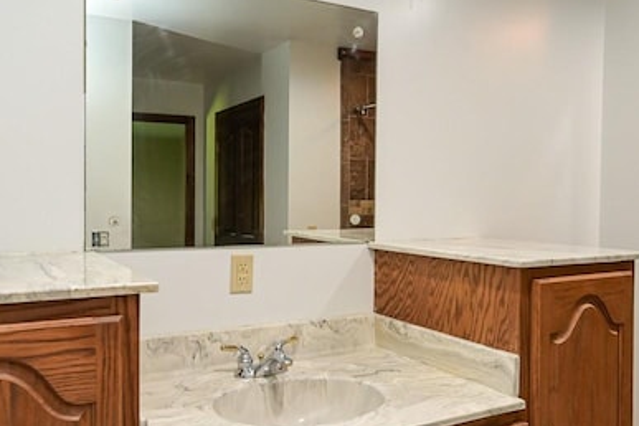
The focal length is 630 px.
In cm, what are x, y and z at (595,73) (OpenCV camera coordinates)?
(109, -55, 256)

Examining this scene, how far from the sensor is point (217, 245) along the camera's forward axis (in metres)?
1.76

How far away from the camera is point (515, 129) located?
234 centimetres

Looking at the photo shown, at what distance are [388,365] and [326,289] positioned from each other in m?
0.31

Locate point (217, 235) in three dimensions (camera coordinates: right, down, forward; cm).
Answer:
(-28, 6, 175)

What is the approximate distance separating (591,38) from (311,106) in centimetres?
131

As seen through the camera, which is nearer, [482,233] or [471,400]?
[471,400]

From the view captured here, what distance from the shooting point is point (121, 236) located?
63.7 inches

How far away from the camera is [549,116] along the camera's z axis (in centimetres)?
242

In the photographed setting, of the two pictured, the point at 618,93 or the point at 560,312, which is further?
the point at 618,93

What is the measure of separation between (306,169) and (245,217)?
251 millimetres

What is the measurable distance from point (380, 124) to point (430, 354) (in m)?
0.74

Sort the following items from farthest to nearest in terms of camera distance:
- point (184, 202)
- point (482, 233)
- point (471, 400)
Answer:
point (482, 233), point (184, 202), point (471, 400)

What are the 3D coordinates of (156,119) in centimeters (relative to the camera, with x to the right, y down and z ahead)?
(-43, -24, 169)

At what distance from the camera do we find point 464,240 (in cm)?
215

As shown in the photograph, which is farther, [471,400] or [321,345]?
[321,345]

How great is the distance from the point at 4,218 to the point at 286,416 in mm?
852

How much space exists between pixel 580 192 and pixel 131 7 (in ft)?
5.89

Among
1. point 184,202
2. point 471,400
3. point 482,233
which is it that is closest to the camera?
point 471,400

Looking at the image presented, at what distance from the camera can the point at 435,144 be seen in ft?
7.01

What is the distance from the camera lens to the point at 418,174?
82.5 inches

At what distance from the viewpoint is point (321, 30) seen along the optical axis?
1.93 m

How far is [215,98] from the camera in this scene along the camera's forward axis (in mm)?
1766
